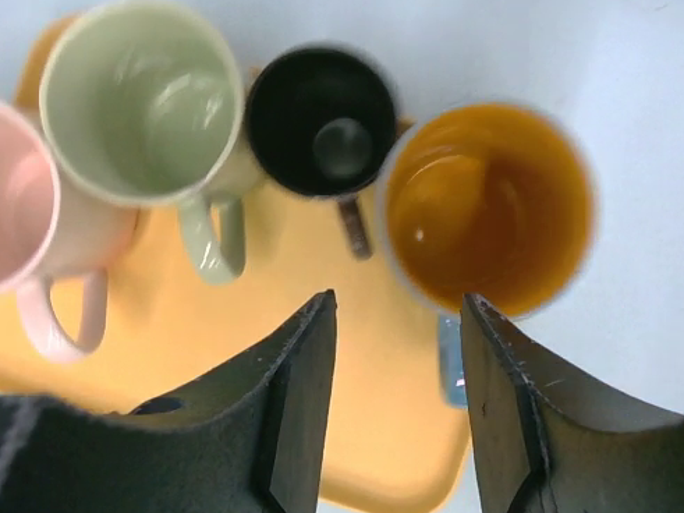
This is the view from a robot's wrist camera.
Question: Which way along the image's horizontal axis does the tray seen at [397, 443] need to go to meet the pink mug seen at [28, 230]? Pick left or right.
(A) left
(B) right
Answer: (A) left

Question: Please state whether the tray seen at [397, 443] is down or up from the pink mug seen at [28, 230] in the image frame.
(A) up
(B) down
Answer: (B) down

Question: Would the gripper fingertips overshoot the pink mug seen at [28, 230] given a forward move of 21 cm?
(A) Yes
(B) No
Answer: (A) Yes

